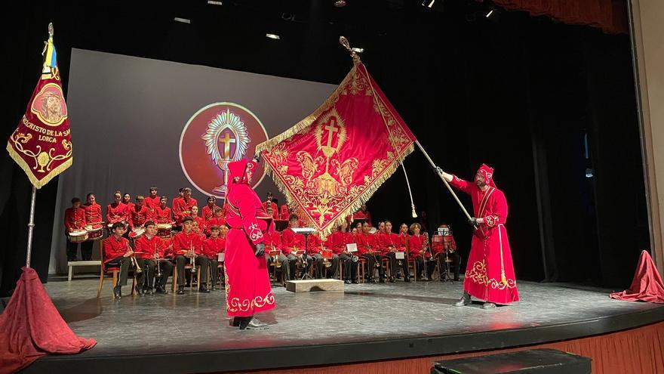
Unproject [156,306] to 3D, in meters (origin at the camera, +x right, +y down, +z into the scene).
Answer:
(-1.93, 1.31, 4.85)

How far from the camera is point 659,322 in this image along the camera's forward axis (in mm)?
4176

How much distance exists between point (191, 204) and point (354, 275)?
10.4 feet

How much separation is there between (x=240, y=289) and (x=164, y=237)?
3.63 m

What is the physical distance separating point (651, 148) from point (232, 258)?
17.7ft

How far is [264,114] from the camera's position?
29.5 feet

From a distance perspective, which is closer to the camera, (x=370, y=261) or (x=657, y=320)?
(x=657, y=320)

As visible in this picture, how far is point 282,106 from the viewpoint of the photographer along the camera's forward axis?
9.17 metres

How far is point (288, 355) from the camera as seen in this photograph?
275 centimetres

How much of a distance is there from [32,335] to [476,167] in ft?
26.2

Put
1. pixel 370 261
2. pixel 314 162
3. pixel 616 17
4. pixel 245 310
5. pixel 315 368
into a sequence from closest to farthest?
pixel 315 368 < pixel 245 310 < pixel 314 162 < pixel 616 17 < pixel 370 261

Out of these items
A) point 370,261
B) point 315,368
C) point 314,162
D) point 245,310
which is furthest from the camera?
point 370,261

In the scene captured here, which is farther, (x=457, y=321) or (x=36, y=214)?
(x=36, y=214)

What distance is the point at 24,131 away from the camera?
11.9 ft

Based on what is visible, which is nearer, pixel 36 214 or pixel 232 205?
pixel 232 205

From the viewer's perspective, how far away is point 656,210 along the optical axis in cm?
557

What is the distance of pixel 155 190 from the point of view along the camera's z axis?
25.2ft

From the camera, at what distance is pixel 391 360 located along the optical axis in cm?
296

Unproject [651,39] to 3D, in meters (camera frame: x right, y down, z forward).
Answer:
(4.08, -1.88, 5.64)

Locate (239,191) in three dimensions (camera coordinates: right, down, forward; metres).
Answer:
(-0.78, 0.04, 3.73)

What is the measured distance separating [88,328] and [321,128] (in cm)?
286

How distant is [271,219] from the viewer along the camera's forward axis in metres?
5.27

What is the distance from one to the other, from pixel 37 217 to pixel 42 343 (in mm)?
4906
